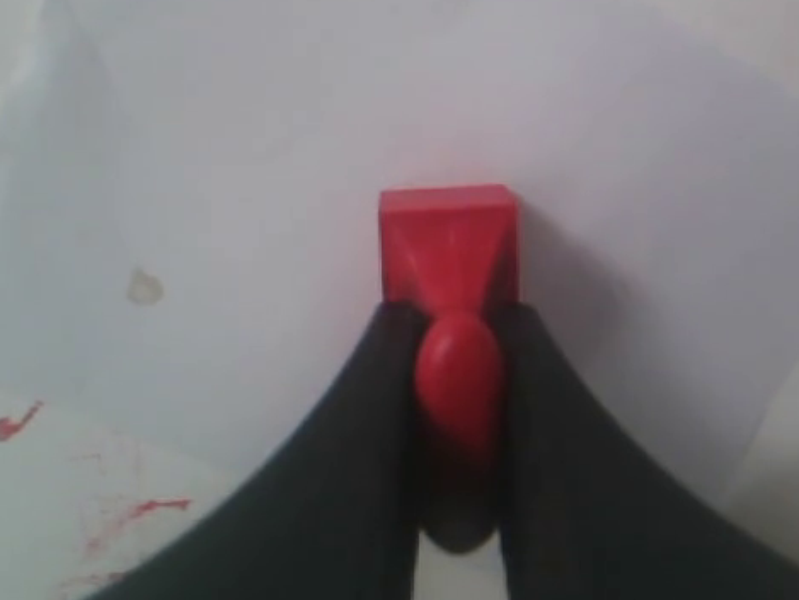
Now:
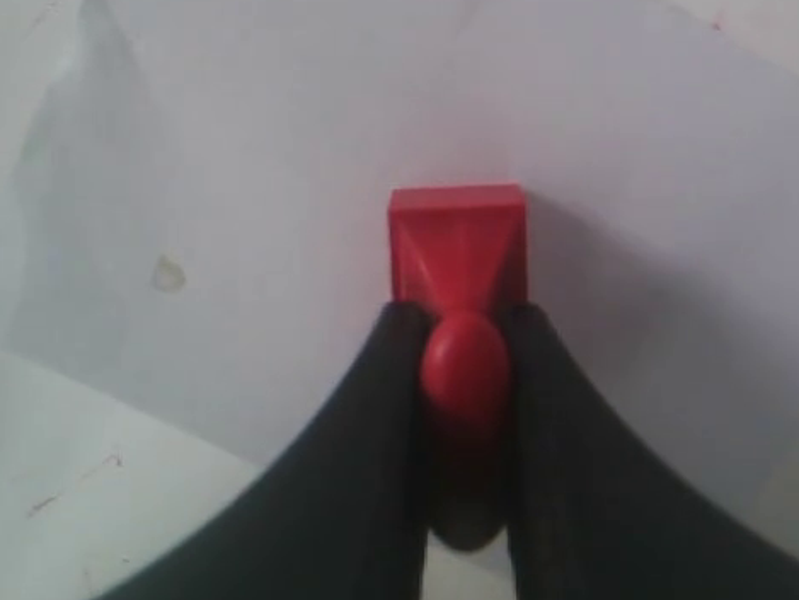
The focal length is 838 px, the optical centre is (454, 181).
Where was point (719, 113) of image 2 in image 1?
[701, 93]
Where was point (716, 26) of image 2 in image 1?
[709, 0]
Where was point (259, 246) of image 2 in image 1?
[117, 210]
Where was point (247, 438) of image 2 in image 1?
[68, 463]
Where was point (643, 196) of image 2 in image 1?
[612, 176]
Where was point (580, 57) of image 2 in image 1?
[564, 15]
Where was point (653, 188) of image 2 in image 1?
[623, 167]
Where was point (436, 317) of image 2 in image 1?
moved
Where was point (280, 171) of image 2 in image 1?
[159, 114]
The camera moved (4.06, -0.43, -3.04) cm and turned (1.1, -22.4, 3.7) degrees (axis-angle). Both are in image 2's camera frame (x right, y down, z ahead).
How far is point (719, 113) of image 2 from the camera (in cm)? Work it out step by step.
Match in image 1: (701, 93)
Lens distortion: small
Without the rotation = (701, 93) rotated by (-1.1, 22.4, -3.7) degrees = (1119, 60)
Disparity in x = 1119 - 719 = 400 px
Pixels from centre = 1119 - 454 = 665 px
Depth = (focal length * move right - pixels from centre * move ahead) / disparity = (838 * 4.06 - 665 * (-3.04)) / 400 = (3402.28 - (-2021.6)) / 400 = 5423.88 / 400 = 13.6 cm
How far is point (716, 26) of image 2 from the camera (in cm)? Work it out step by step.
Match in image 1: (709, 0)
Lens distortion: small
Without the rotation = (709, 0) rotated by (-1.1, 22.4, -3.7) degrees = (1121, -55)
Disparity in x = 1121 - 716 = 405 px
Pixels from centre = 1121 - 454 = 667 px
Depth = (focal length * move right - pixels from centre * move ahead) / disparity = (838 * 4.06 - 667 * (-3.04)) / 405 = (3402.28 - (-2027.68)) / 405 = 5429.96 / 405 = 13.4 cm
